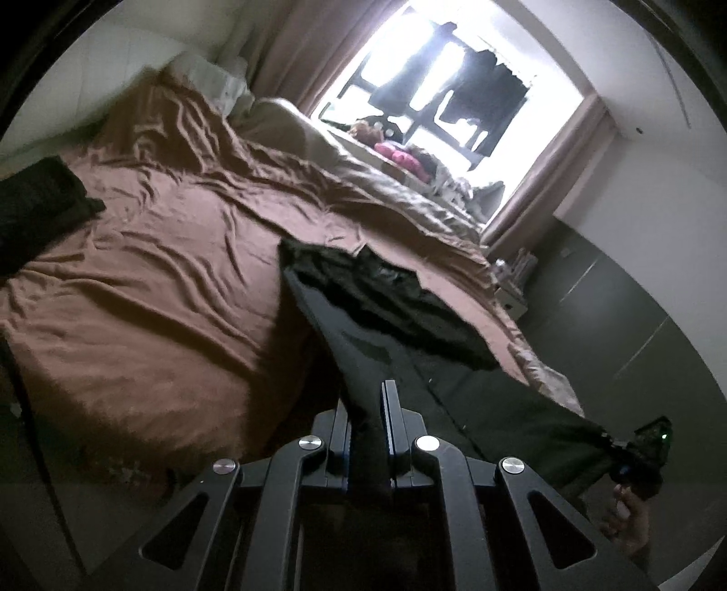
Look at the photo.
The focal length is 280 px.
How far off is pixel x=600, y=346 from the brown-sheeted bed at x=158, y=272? Just about 1956mm.
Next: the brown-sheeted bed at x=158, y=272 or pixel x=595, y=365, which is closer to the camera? The brown-sheeted bed at x=158, y=272 is nearer.
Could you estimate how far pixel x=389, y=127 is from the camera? Roughly 1901mm from the viewpoint.
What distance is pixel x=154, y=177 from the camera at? Approximately 442mm.
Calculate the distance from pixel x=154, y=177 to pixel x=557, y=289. Looks like 2204mm.
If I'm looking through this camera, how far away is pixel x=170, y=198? 427mm or so.
